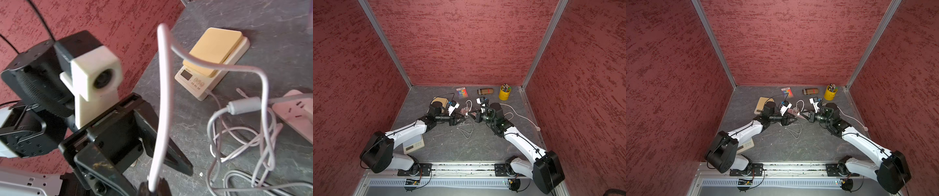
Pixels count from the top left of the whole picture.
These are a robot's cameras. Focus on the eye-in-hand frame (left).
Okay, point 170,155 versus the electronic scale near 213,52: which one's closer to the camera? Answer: point 170,155
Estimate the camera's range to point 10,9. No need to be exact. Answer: 50 centimeters
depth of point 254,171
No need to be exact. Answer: 28 centimeters
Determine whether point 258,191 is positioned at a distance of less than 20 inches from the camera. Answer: yes
